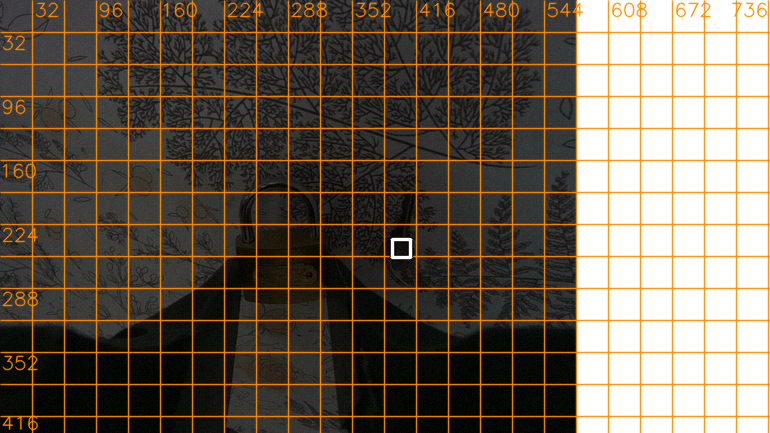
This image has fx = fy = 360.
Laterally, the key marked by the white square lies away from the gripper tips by 47 mm to the right.
